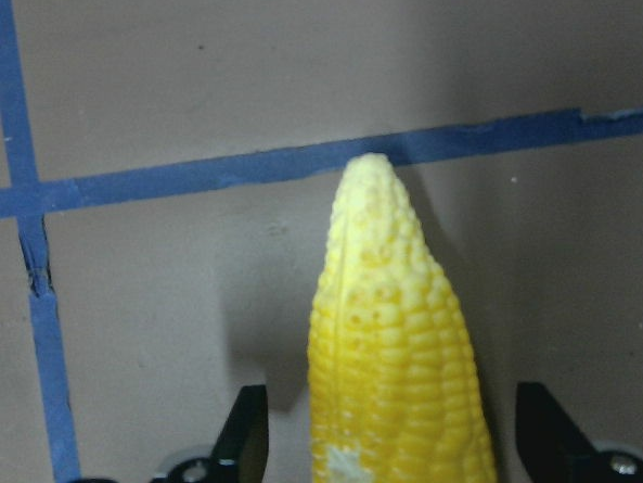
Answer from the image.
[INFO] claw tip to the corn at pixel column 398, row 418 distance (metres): 0.043
